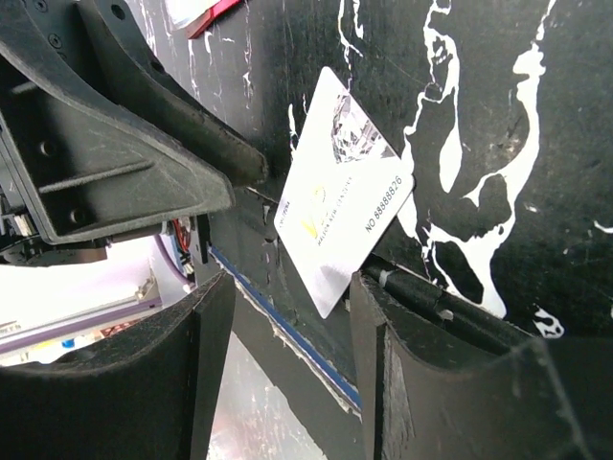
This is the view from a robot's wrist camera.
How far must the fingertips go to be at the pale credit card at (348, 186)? About 4.1 cm from the pale credit card at (348, 186).
